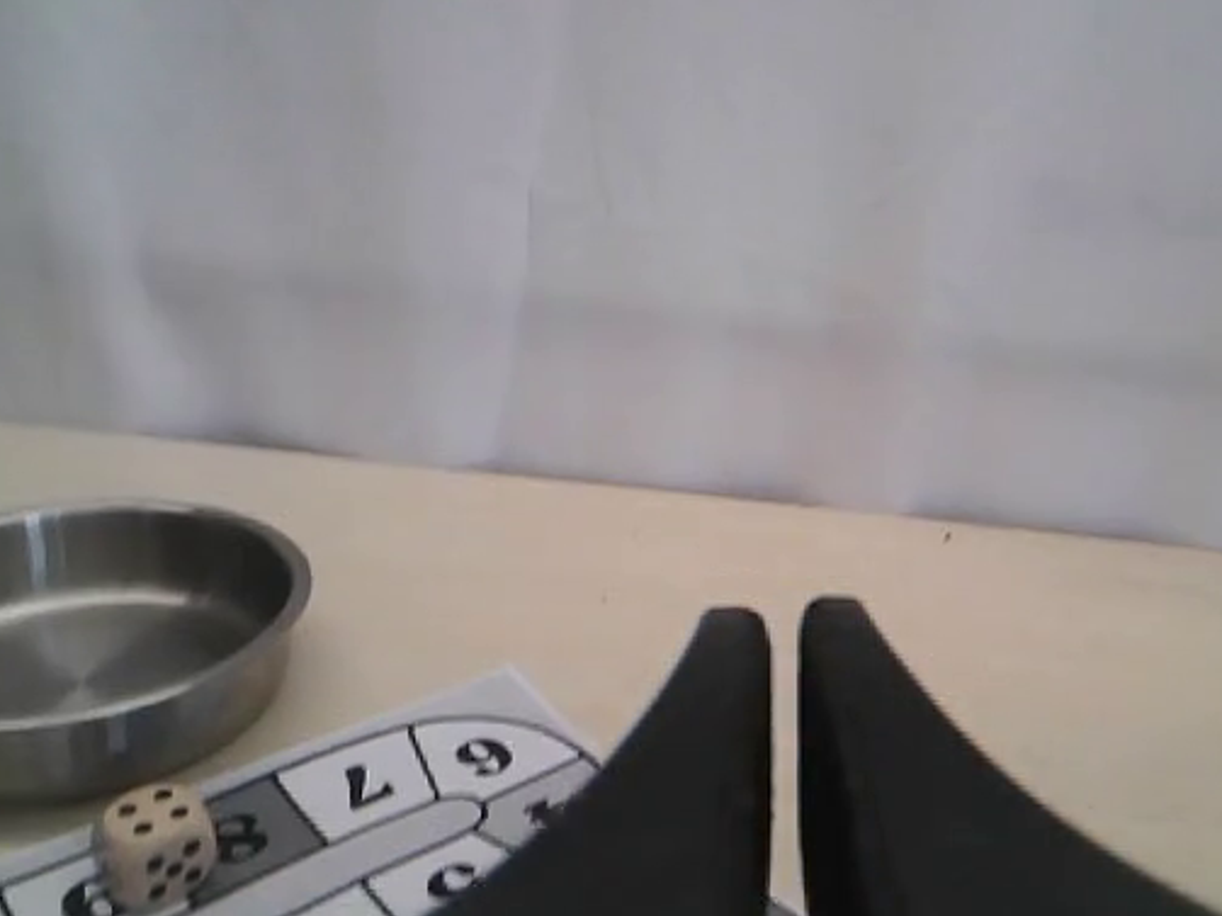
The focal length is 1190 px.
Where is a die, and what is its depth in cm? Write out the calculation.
Position in the image: (159, 846)
Edge pixels: (139, 788), (173, 902)
Apparent size = sqrt((173 - 139)^2 + (902 - 788)^2) = 119 px
Actual size: about 3.8 cm
Depth = focal length * actual size / apparent size = 1190 * 3.8 / 119 = 38.0 cm
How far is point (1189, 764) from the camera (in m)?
0.521
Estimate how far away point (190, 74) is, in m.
0.661
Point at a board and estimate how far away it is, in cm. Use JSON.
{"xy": [363, 783], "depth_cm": 45.5}
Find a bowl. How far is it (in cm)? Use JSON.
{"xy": [108, 737], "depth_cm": 41.8}
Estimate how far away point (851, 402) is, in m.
0.715
